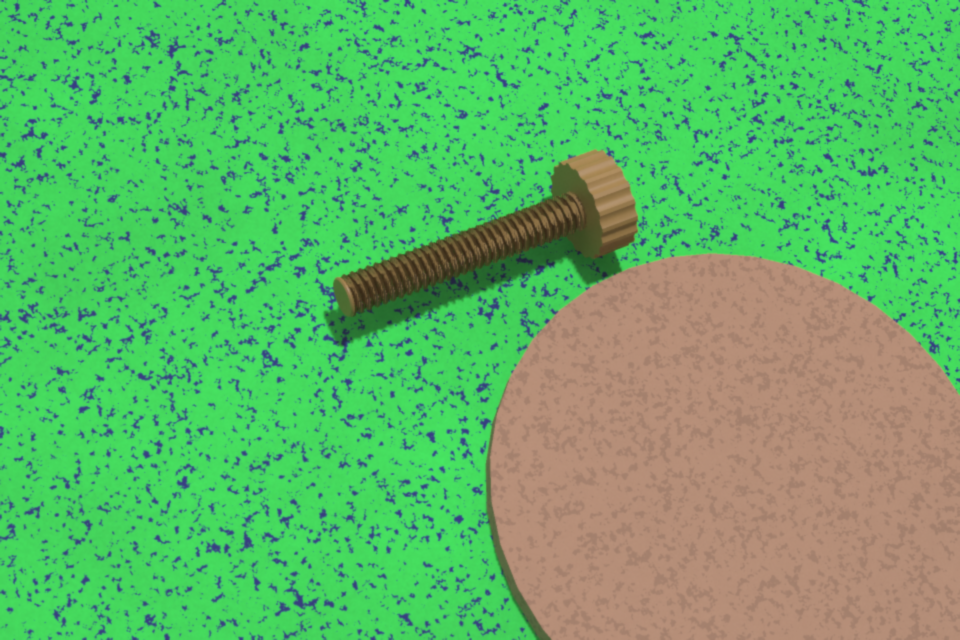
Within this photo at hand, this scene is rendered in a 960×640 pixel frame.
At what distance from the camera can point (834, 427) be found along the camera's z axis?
522mm

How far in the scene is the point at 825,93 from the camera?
1.829ft

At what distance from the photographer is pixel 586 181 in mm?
515

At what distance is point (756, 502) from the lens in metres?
0.512

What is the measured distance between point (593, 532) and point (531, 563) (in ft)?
0.044

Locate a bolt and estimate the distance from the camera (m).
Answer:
[571,213], 0.519 m

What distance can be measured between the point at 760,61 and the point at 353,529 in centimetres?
13.3

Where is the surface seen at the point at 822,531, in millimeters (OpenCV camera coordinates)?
(63, 39, 512)

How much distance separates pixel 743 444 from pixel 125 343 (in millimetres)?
115

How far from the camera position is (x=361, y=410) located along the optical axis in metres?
0.507

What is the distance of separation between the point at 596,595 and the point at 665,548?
0.65 inches

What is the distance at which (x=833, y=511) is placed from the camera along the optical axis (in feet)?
1.688

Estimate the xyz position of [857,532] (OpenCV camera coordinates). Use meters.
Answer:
(0.070, 0.039, 0.514)

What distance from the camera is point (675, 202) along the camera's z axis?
54.0 cm

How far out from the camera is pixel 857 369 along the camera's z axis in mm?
528
